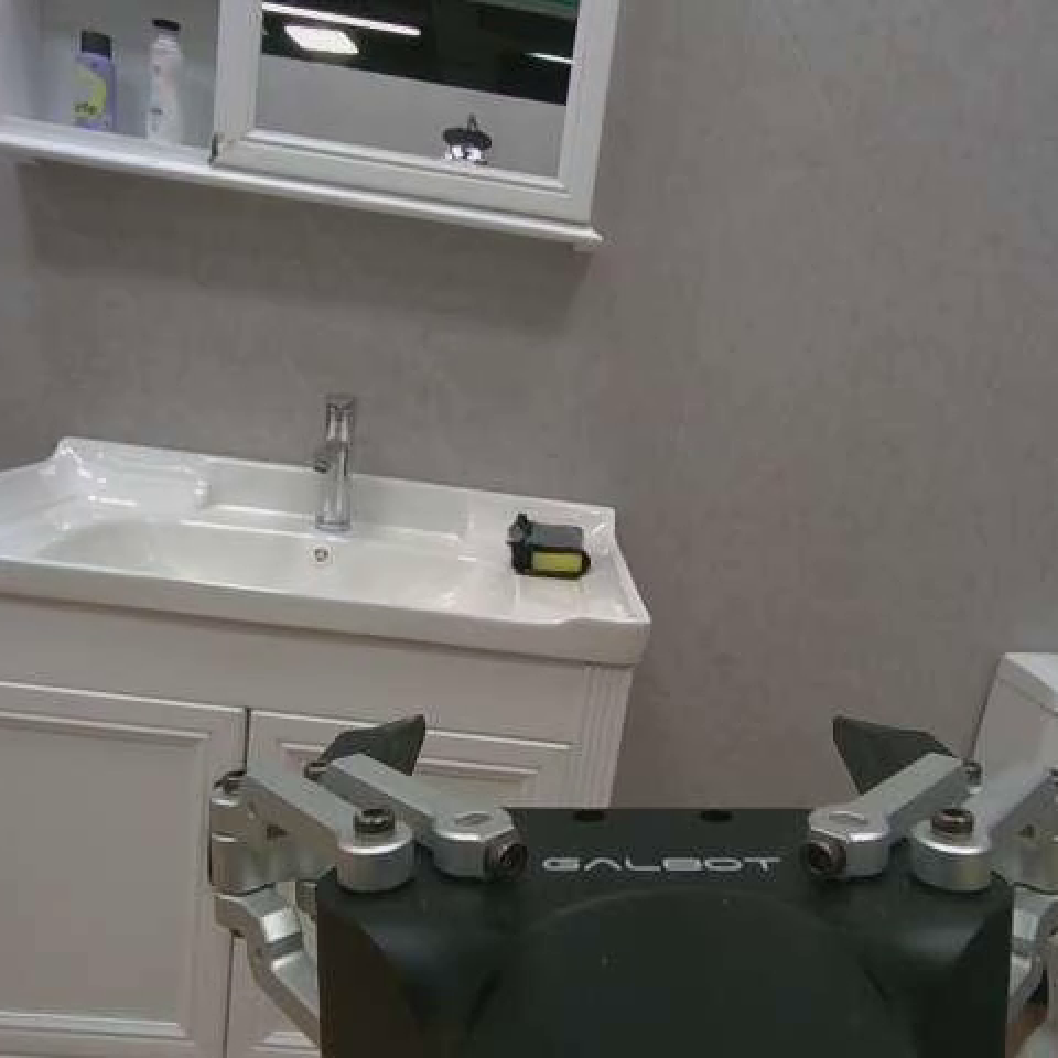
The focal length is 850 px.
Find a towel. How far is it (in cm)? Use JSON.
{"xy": [549, 549], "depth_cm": 108.9}
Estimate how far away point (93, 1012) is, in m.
0.890
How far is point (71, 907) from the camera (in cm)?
85.9
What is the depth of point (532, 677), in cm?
83.2
